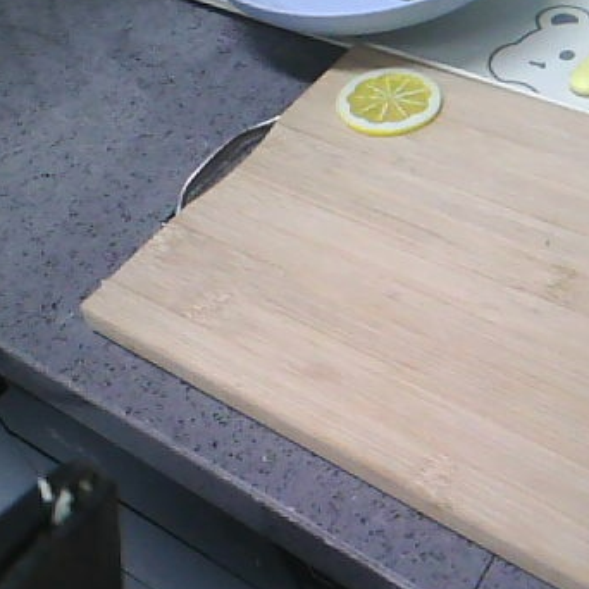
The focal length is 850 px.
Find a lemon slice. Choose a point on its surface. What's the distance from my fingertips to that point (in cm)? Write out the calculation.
Where the fingertips would meet: pixel (357, 517), depth ~ 11.7 cm
Lemon slice: pixel (384, 102), depth ~ 47.2 cm
Forward = object depth - fingertip depth = 47.2 - 11.7 = 35.5 cm
Right of the fingertips ~ 2.4 cm
Down from the fingertips ~ -13.3 cm
Straight-line distance = sqrt(forward**2 + right**2 + down**2) = sqrt(35.5**2 + 2.4**2 + (-13.3)**2) = 38.0 cm
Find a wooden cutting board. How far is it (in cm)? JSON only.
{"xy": [446, 303], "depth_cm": 37.9}
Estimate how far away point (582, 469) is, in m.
0.322
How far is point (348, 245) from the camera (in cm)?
40.8
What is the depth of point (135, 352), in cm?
39.1
